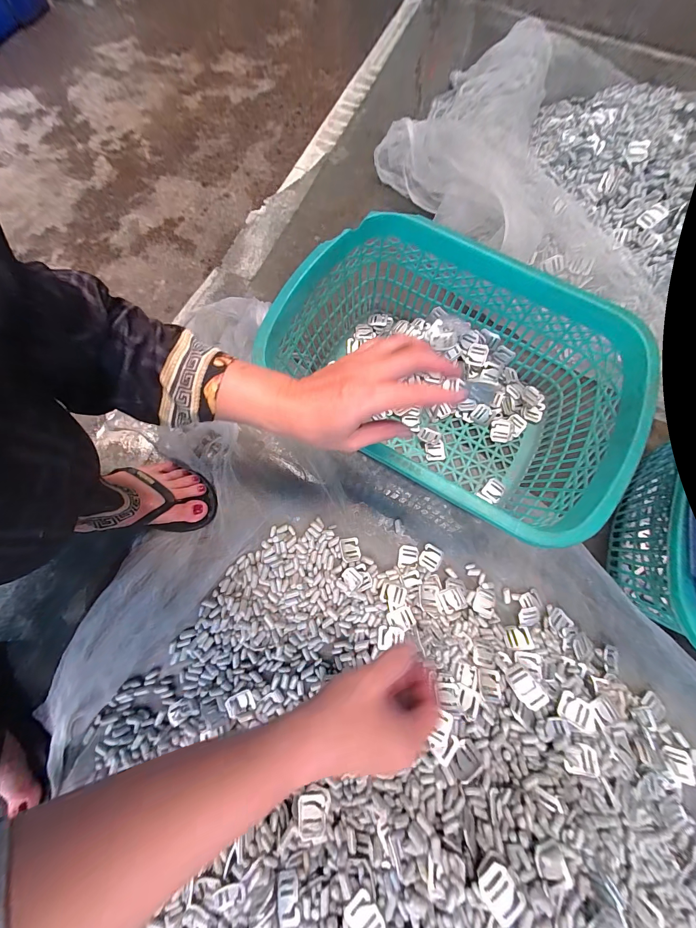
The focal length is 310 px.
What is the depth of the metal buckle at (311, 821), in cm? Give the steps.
Endpoints: (313, 793), (313, 843)
Real span ≈ 5.5 cm
Apparent span = 843 − 793 = 50 px
Depth = focal length × real span ÷ apparent span = 310 × 5.5 ÷ 50 = 34.1 cm
